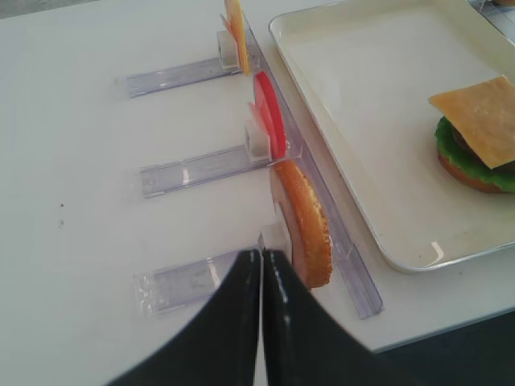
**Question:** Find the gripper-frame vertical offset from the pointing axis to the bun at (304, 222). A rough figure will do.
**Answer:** Go 2 inches down.

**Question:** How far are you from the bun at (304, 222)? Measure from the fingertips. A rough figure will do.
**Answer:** About 6 inches straight-line.

